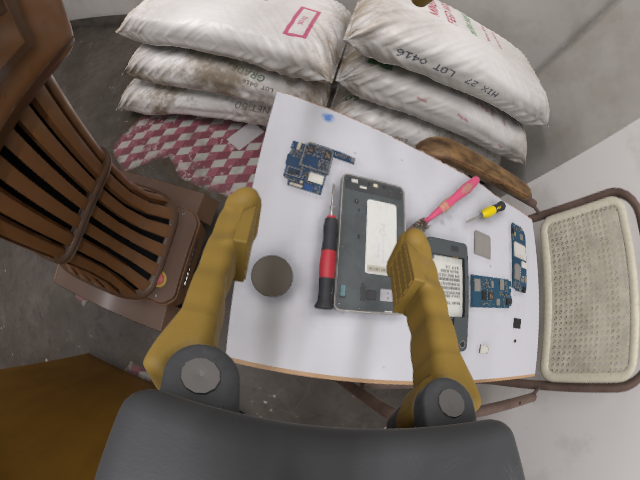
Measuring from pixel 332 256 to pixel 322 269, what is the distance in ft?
0.05

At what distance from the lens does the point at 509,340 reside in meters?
0.30

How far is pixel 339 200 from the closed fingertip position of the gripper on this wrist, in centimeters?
14.8

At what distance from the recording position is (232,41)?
60.8cm

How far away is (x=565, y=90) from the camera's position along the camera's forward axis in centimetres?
75.3

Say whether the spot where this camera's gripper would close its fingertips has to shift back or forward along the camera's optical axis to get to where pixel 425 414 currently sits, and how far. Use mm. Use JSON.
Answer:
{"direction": "back", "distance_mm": 82}

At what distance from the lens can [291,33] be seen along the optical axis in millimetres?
606

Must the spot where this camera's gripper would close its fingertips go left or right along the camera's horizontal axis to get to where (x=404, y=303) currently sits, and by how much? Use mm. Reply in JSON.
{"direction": "right", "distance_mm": 33}

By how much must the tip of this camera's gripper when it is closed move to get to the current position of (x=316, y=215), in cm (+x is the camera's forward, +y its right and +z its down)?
(13.6, -0.8, -2.1)

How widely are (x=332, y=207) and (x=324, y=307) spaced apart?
0.10m

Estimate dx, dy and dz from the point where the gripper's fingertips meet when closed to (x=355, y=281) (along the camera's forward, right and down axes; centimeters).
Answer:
(12.1, 3.0, 4.4)

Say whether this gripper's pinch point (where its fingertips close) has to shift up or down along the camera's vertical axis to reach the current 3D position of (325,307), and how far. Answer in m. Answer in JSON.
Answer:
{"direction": "down", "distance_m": 0.063}

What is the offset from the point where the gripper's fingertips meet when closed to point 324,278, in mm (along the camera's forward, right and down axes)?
(106, 0, 39)

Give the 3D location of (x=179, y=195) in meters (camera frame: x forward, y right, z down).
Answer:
(0.785, -0.460, -0.146)

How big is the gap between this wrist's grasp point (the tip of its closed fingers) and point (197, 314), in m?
0.08

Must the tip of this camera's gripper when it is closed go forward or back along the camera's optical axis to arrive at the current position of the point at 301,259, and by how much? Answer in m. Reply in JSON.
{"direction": "forward", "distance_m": 0.120}

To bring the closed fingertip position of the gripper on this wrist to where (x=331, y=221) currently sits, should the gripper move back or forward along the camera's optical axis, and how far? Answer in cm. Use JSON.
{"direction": "forward", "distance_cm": 12.2}

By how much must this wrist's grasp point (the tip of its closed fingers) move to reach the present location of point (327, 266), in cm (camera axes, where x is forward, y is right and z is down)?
(10.8, 0.2, 2.8)

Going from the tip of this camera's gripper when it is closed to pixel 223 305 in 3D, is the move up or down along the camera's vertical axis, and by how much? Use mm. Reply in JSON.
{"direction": "down", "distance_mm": 25}
